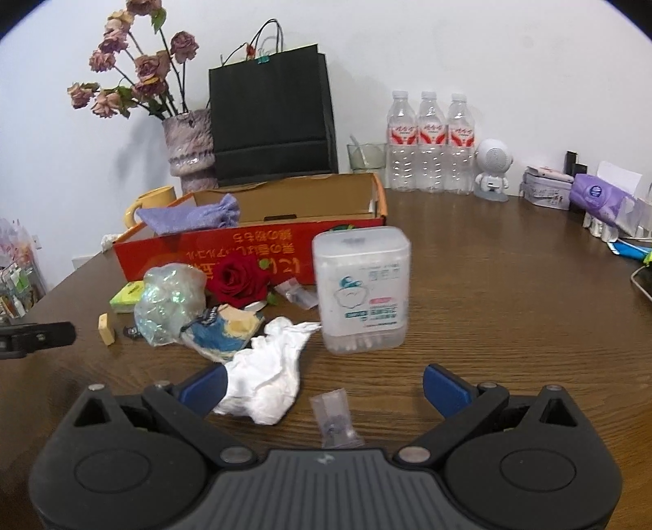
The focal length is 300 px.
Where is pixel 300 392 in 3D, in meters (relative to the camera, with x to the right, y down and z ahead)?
(-0.018, 0.067, 0.199)

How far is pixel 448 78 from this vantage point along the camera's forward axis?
1.626 feet

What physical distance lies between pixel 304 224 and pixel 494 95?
22.93 inches

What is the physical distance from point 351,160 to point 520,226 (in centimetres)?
36.5

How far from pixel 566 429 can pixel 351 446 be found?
0.408 feet

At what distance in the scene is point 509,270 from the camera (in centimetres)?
30.9

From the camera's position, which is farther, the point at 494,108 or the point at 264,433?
the point at 494,108

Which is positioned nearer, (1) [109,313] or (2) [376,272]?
(2) [376,272]

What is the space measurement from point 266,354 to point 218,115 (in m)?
0.572

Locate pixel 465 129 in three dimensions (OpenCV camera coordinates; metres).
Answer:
(0.284, -0.337, 0.508)

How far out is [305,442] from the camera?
0.540 ft

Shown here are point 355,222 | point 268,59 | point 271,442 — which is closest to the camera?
point 271,442

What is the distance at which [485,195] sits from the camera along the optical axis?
1.851ft

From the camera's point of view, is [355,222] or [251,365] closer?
[251,365]

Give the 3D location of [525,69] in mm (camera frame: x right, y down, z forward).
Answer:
(447, -505, 424)

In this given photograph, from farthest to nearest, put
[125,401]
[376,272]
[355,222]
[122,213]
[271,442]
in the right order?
[122,213] → [355,222] → [376,272] → [271,442] → [125,401]

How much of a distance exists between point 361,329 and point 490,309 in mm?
135

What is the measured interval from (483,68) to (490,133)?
0.521 feet

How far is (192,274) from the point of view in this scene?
251mm

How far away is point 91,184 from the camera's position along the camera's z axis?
0.802m

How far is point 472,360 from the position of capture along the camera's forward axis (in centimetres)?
20.5

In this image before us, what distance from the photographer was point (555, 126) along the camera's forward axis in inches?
18.75

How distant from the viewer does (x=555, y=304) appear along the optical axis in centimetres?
24.6
